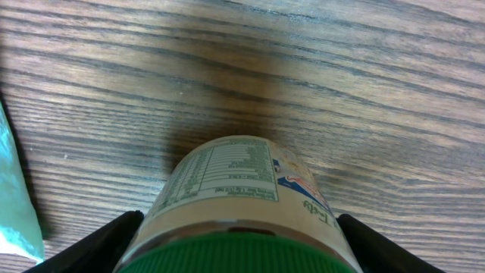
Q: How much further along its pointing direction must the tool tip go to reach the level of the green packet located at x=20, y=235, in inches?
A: 0.3 inches
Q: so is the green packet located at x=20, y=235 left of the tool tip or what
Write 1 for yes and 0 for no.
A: 1
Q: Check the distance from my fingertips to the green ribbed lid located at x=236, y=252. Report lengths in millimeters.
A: 47 millimeters
